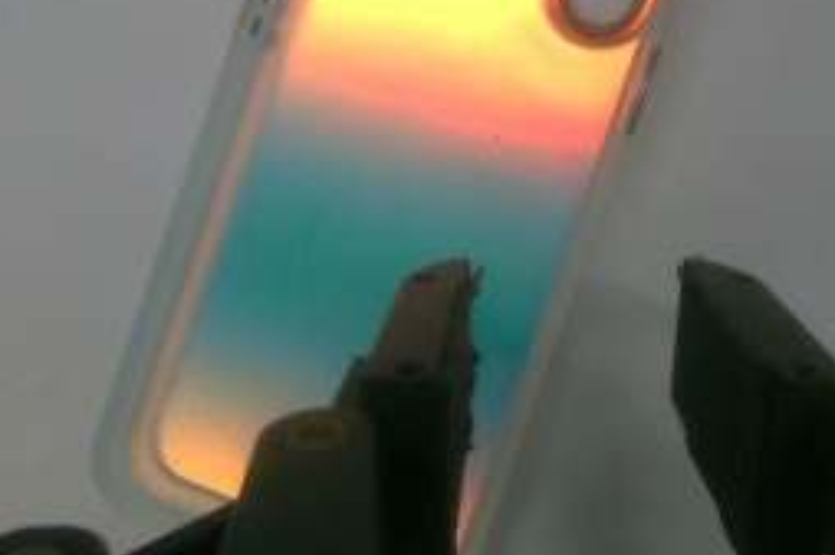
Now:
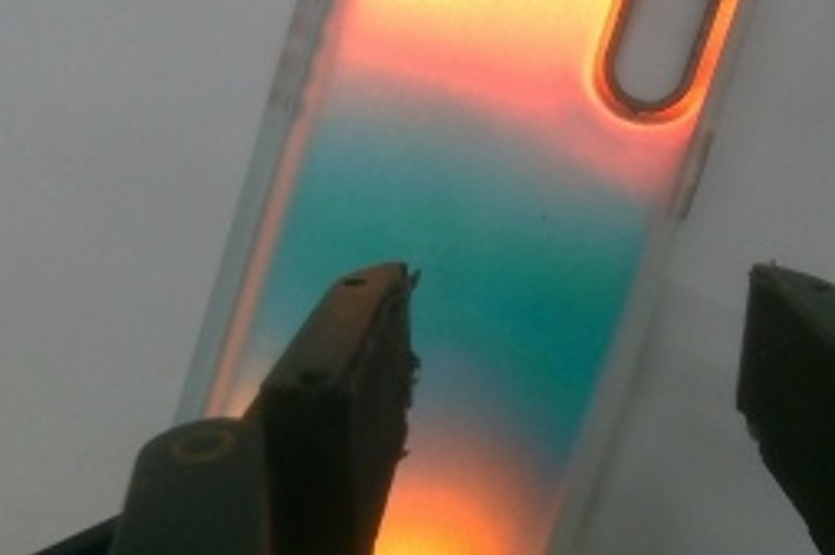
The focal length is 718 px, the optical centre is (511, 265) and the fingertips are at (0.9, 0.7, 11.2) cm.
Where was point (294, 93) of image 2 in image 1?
[265, 21]
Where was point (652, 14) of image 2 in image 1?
out of view
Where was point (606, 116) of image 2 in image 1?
[559, 42]
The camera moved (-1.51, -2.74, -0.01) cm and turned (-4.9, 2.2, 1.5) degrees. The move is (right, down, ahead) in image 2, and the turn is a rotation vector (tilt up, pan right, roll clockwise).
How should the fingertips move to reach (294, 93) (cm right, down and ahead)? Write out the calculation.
In image 1: (265, 21)
Lens distortion: small
Without the rotation = (265, 21) rotated by (4.9, -2.2, -1.5) degrees = (217, -47)
Parallax in y = -47 - 93 = -140 px
Pixels from centre = -47 - 265 = -312 px
Depth = (focal length * move down - pixels from centre * move ahead) / parallax = (718 * (-2.74) - (-312) * (-0.01)) / (-140) = (-1967.32 - 3.12) / (-140) = -1970.44 / (-140) = 14.1 cm
Right of the camera = (x - centre x) * depth / focal length = (294 - 511) * 14.1 / 718 = -4.3 cm
Down from the camera = (y - centre y) * depth / focal length = (93 - 265) * 14.1 / 718 = -3.4 cm
From the fingertips = (right, down, depth) - fingertips = (-4.3, -3.4, 14.1) - (0.9, 0.7, 11.2) = (-5.2, -4.1, 2.9) cm
Would closing now pinch that exact spot? no
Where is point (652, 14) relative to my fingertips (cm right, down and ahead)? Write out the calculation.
In image 1: out of view, so can't triangulate
Depth: about 13.3 cm
Right of the camera = (x - centre x) * depth / focal length = (652 - 511) * 13.3 / 718 = 2.6 cm
Down from the camera = (y - centre y) * depth / focal length = (14 - 265) * 13.3 / 718 = -4.6 cm
From the fingertips = (right, down, depth) - fingertips = (2.6, -4.6, 13.3) - (0.9, 0.7, 11.2) = (1.7, -5.3, 2.1) cm
Would closing now pinch that exact spot? no
